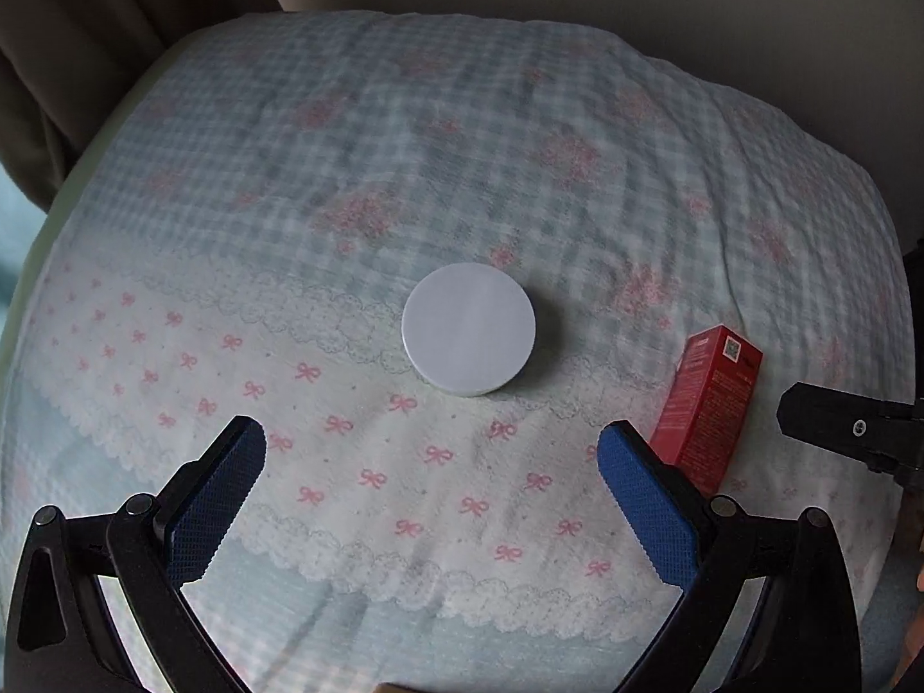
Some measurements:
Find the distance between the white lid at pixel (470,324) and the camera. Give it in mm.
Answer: 195 mm
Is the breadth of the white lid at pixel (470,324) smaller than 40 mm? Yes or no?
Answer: No
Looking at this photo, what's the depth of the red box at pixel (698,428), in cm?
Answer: 17.4 cm
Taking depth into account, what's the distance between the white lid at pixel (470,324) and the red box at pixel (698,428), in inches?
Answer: 5.5 in
